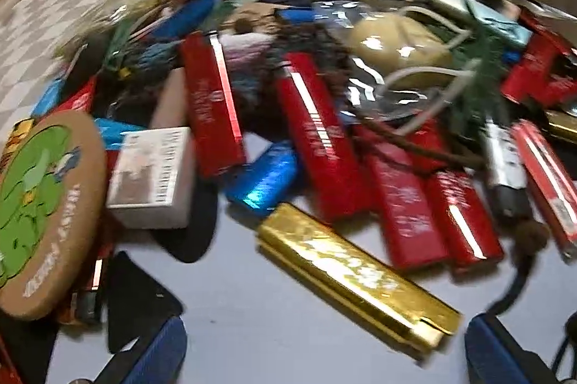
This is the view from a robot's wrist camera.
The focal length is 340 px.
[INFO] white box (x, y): x=154, y=179
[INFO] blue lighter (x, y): x=264, y=179
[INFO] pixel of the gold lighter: x=355, y=278
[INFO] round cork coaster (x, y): x=44, y=215
